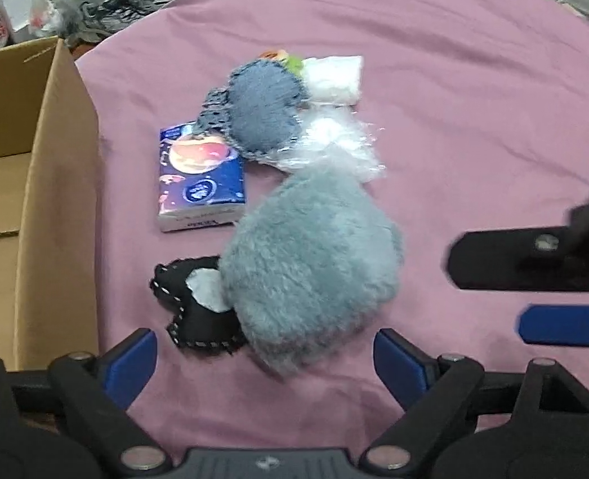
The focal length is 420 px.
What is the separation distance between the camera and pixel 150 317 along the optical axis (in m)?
0.209

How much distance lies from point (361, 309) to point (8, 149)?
0.840ft

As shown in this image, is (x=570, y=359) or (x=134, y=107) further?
(x=134, y=107)

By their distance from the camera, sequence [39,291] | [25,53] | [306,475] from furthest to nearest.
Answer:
[25,53]
[39,291]
[306,475]

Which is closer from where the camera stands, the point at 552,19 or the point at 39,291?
the point at 39,291

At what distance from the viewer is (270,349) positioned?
0.544ft

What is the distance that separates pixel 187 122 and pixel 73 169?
85 mm

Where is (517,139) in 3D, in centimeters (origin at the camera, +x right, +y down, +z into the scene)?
(17.3, -7.6, 28.5)

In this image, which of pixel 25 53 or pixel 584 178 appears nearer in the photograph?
pixel 25 53

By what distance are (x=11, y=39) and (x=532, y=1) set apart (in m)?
1.284

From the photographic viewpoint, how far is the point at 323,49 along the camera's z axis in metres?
0.314

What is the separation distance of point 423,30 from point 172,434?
363mm

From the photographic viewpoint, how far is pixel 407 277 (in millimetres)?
228

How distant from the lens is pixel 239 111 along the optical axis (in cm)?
23.6

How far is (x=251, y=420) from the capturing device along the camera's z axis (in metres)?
0.187

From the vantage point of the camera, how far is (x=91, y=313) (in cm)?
18.5

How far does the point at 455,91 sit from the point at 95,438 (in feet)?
1.084

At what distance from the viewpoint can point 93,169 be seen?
0.223 meters

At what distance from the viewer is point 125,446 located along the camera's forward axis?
0.061 metres

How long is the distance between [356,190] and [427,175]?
0.101 metres

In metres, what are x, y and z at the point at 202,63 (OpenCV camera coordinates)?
(-0.070, -0.138, 0.301)

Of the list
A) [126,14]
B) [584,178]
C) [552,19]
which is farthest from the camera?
[126,14]

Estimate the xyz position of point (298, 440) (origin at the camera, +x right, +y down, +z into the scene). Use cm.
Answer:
(0.3, 9.5, 18.3)
